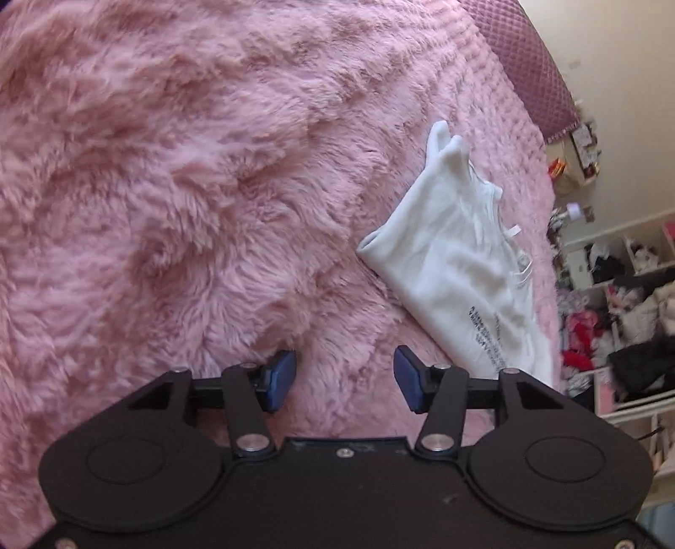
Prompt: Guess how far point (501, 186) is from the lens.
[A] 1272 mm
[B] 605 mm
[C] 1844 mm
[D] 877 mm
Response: [B] 605 mm

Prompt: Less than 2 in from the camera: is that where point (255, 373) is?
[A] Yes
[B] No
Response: [B] No

